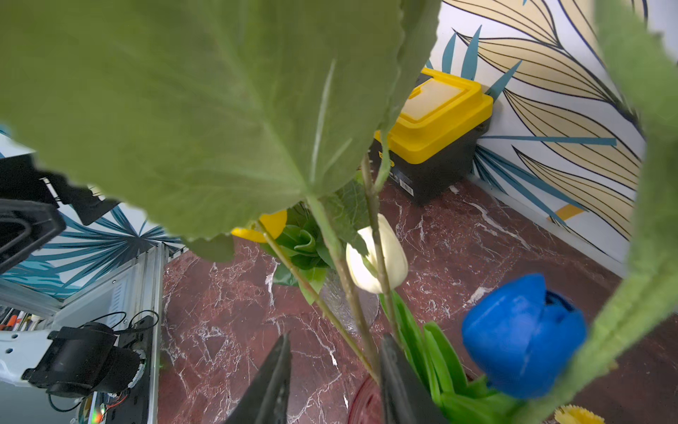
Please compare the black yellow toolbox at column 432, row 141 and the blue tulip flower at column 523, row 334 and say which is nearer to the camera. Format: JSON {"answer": "blue tulip flower"}
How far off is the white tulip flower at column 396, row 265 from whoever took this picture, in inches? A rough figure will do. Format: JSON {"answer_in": 5}
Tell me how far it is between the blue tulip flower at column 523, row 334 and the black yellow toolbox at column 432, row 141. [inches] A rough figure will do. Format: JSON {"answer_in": 13}
